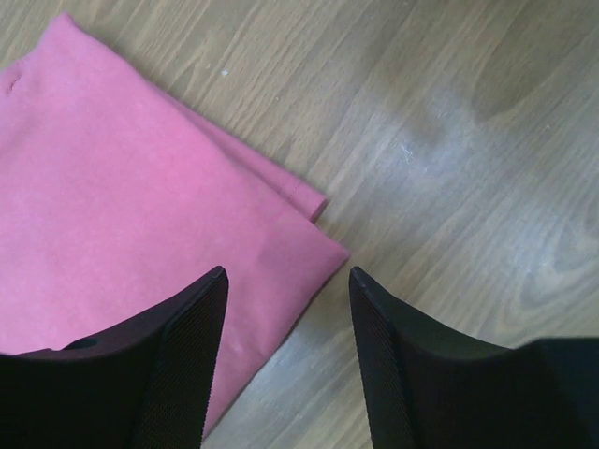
**Depth estimate for the point at <19, 232>, please. Reply in plain English.**
About 20.2 centimeters from the camera.

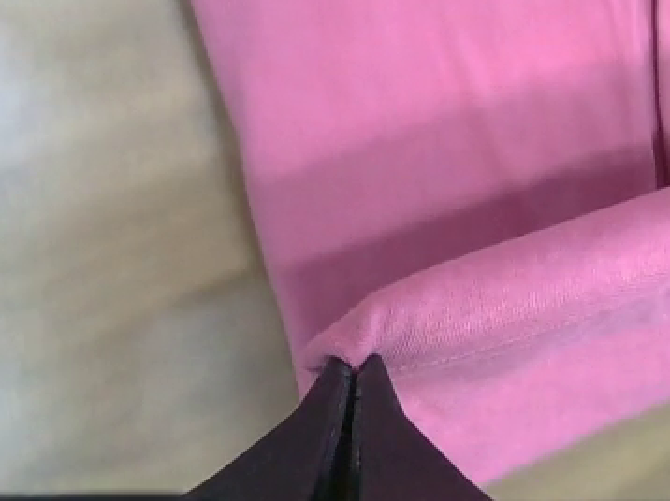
**Depth estimate for the point at <236, 27>, please. Reply in plain English.**
About 19.5 centimeters from the camera.

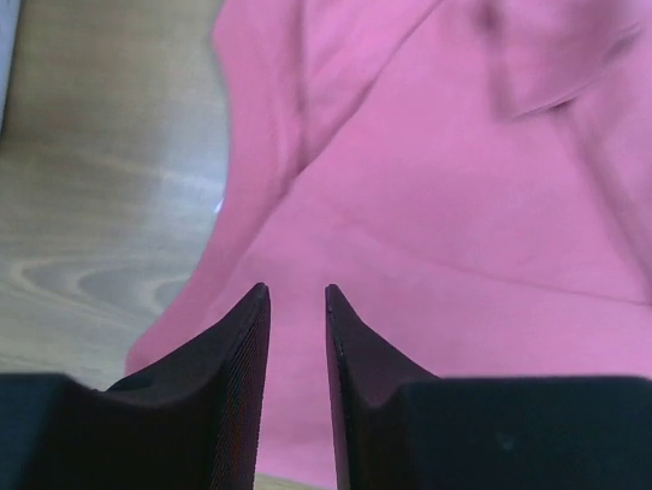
**Depth estimate for the point at <284, 378>, please. Reply in plain English.**
About 21.6 centimeters from the camera.

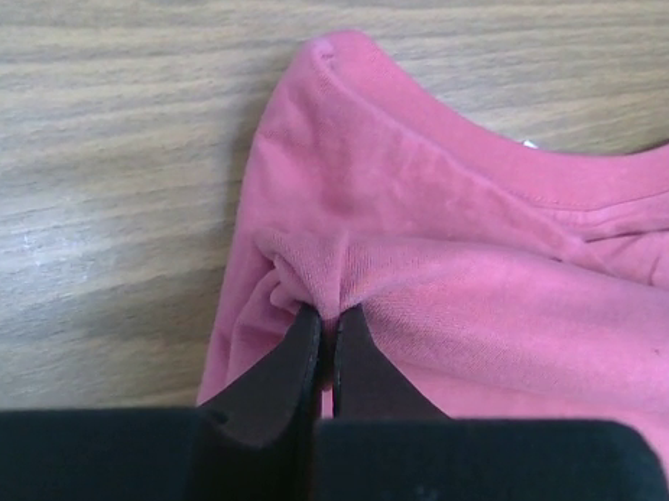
**Depth estimate for the point at <25, 147>, please. Reply in plain English.**
About 16.4 centimeters from the camera.

